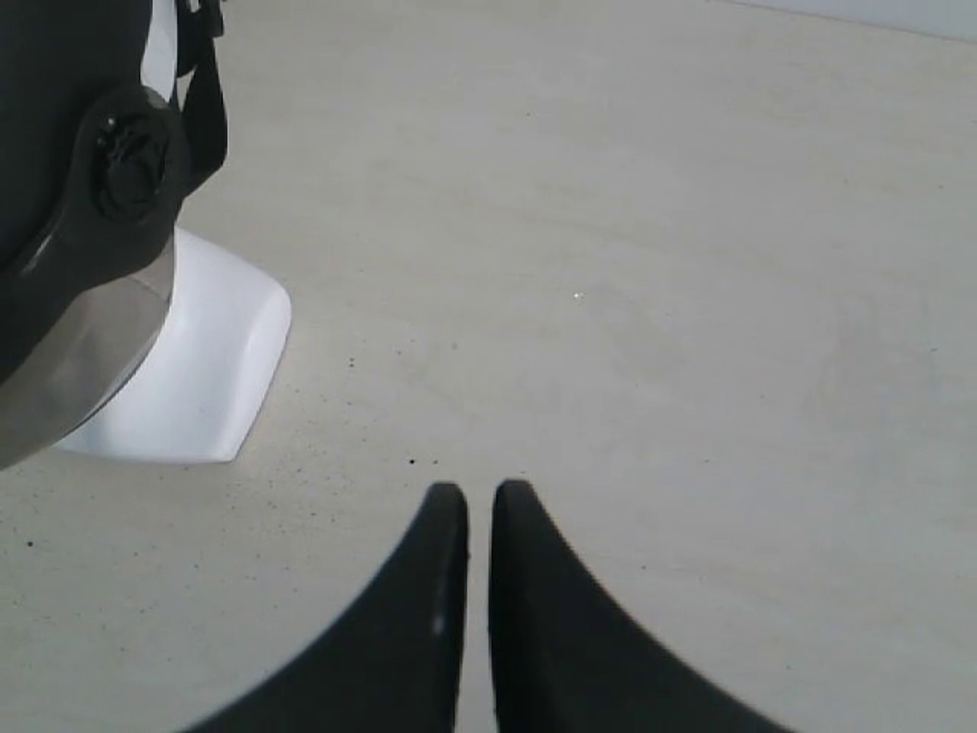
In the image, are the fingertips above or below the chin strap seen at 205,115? The fingertips appear below the chin strap seen at 205,115 in the image.
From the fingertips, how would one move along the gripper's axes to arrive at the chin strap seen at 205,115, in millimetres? The fingertips need to go 102 mm to the left, 49 mm up and 192 mm forward.
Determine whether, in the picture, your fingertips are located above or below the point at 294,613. The fingertips appear above the point at 294,613 in the picture.
